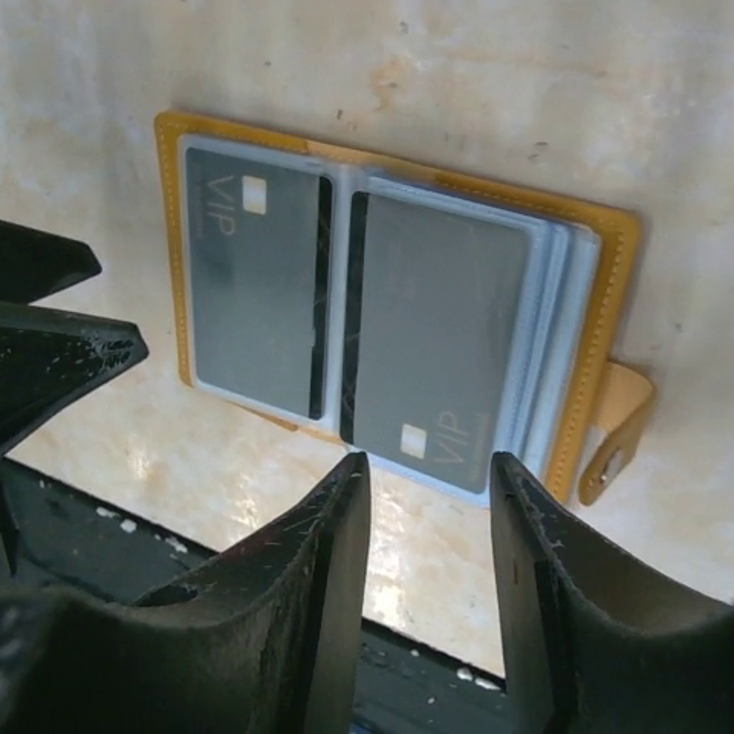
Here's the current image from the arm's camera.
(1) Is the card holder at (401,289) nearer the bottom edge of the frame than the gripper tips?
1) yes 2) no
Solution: 2) no
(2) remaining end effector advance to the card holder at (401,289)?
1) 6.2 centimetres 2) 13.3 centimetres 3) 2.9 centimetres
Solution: 1) 6.2 centimetres
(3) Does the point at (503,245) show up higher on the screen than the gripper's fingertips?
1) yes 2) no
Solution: 1) yes
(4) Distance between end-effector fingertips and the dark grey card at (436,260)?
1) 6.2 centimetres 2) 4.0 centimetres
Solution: 1) 6.2 centimetres
